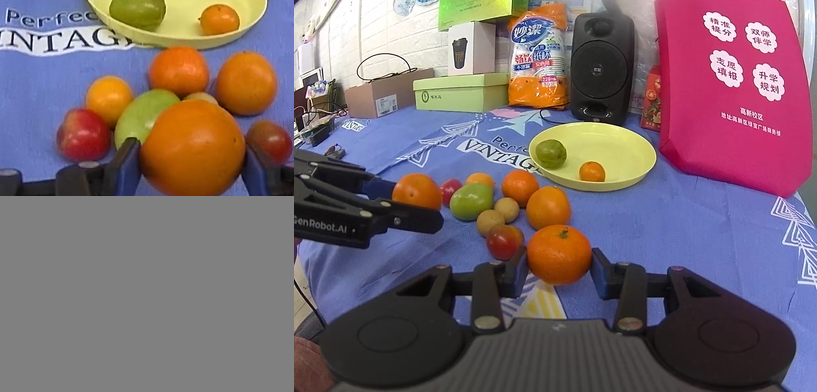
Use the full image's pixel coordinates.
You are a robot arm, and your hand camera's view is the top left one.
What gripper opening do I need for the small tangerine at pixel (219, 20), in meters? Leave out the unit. 0.034
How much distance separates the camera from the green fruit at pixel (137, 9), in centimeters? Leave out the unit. 30.7
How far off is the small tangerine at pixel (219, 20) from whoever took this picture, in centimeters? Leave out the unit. 31.7
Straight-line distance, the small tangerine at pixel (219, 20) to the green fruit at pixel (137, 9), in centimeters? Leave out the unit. 6.9
